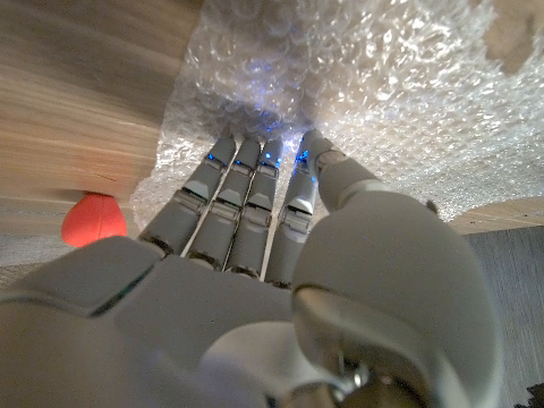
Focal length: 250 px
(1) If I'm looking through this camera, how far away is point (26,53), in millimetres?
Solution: Roughly 94 millimetres.
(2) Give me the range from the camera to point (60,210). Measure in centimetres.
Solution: Roughly 27.6 centimetres.
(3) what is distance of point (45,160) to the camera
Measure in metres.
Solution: Roughly 0.169 metres.
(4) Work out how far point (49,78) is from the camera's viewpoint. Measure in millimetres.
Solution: Roughly 105 millimetres.
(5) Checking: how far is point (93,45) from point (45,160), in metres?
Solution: Roughly 0.119 metres.
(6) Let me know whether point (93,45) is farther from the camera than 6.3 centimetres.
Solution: Yes.
